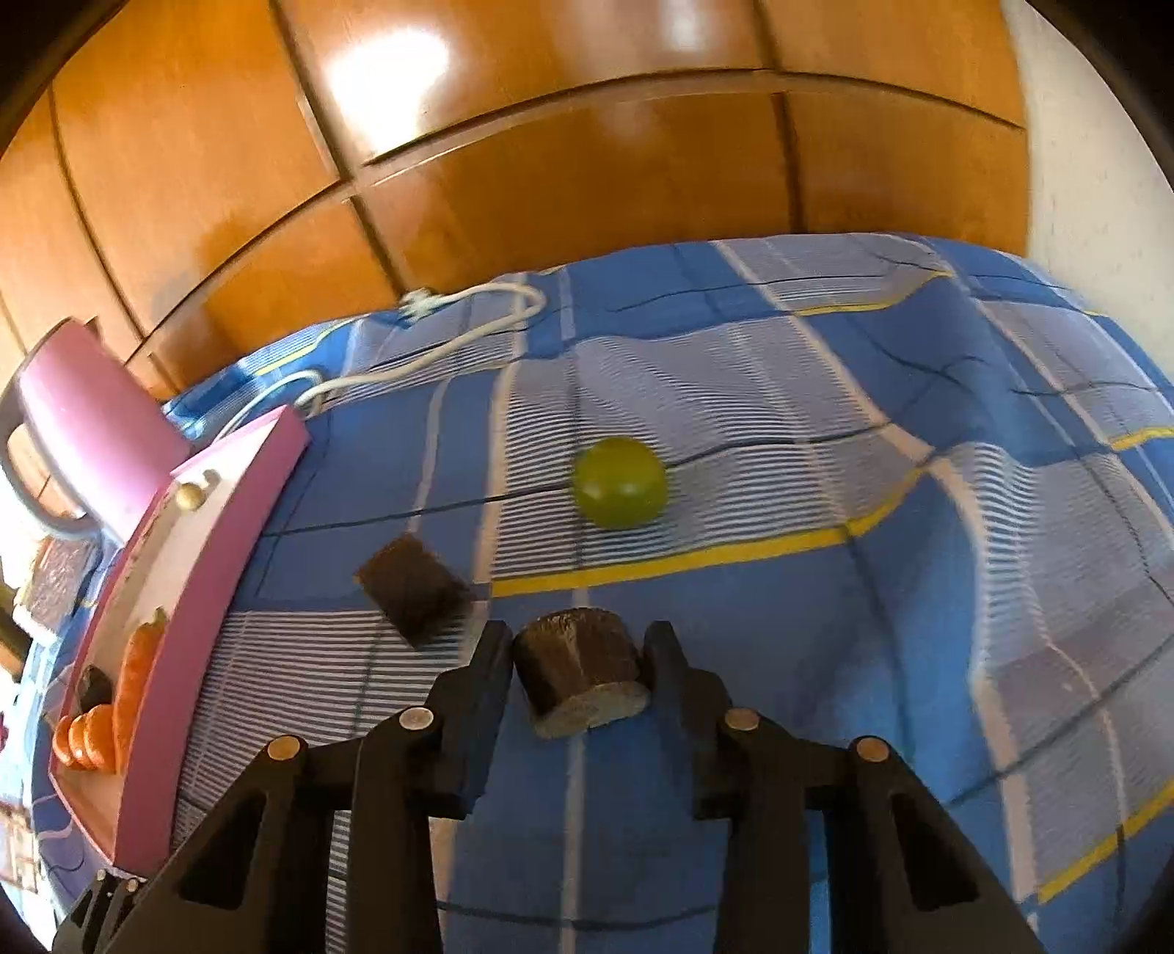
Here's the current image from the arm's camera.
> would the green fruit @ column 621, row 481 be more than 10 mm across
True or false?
True.
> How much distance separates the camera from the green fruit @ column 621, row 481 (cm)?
It's about 14.6 cm away.
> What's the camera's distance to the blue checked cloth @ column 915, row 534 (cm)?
Roughly 11.6 cm from the viewpoint.
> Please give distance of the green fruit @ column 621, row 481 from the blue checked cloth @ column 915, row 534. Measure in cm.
They're about 10.1 cm apart.
